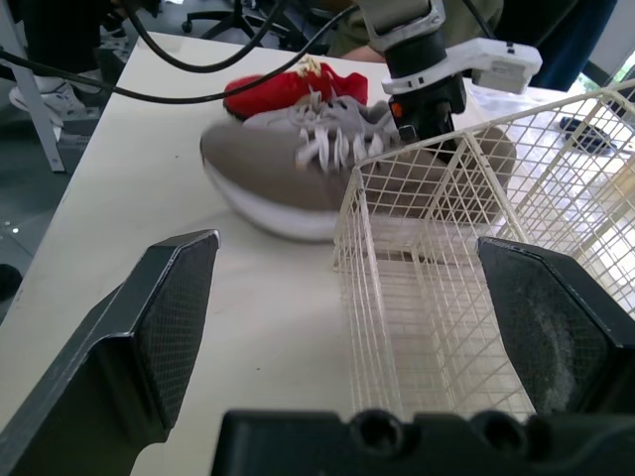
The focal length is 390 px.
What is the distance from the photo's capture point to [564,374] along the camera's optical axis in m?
0.066

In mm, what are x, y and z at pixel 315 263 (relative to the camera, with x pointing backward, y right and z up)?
(-303, -3, -19)

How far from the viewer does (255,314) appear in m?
0.266

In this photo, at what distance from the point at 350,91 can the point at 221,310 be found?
287mm

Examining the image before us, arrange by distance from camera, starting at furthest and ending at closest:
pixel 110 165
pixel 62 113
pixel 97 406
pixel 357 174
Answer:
pixel 62 113, pixel 110 165, pixel 357 174, pixel 97 406

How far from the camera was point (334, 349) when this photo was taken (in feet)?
0.839

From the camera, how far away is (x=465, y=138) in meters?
0.231

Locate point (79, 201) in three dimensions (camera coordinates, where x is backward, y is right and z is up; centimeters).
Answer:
(-31.5, -19.8, 3.1)

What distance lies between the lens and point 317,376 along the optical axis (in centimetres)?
24.1

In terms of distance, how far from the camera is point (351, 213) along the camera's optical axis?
27.8 centimetres

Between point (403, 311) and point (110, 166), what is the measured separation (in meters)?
0.287

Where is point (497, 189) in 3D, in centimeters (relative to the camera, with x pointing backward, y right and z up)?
(-19.2, 9.0, 2.5)

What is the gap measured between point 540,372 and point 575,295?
0.017m

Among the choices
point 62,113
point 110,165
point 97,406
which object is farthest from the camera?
point 62,113

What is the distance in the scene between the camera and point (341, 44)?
808 mm

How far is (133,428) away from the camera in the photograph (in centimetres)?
6.4

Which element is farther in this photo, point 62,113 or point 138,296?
point 62,113

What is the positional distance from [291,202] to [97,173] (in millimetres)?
188

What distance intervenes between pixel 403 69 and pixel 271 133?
0.113m

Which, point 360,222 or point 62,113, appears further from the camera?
point 62,113

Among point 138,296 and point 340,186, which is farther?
point 340,186

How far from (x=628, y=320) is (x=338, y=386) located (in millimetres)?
198

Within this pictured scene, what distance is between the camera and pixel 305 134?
1.036 ft
